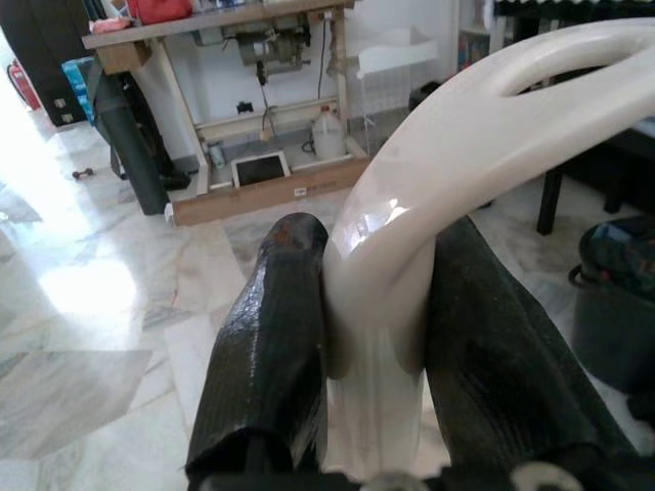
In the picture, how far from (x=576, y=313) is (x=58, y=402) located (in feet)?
4.17

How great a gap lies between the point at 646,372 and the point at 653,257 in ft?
0.75

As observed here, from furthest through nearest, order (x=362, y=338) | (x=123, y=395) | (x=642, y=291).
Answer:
(x=123, y=395)
(x=642, y=291)
(x=362, y=338)

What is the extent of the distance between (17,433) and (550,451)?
4.152 ft

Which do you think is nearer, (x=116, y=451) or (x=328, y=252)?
(x=328, y=252)

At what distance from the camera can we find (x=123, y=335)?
121.6 cm

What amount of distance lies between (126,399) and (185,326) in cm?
24.8

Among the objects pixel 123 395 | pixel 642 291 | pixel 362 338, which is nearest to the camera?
pixel 362 338

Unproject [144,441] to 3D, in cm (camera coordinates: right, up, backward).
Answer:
(-40.8, -45.6, -92.1)

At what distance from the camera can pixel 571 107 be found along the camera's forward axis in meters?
0.08

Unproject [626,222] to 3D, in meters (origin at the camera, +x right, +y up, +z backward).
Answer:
(0.648, 0.032, -0.893)

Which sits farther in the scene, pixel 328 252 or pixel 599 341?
pixel 599 341

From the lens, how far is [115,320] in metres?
1.27

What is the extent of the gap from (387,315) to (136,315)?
137.5 centimetres

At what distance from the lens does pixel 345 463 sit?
0.10m

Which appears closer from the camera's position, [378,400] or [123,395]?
[378,400]

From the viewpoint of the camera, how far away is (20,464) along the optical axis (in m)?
0.92

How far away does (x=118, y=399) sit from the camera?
102.5 centimetres

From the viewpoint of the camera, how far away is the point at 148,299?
1342 mm

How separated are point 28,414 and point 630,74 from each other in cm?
132.4

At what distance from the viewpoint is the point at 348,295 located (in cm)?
6.9

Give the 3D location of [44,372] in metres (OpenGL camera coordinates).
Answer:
(-0.776, -0.372, -1.133)

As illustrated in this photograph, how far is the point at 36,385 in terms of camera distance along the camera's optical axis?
110.1cm
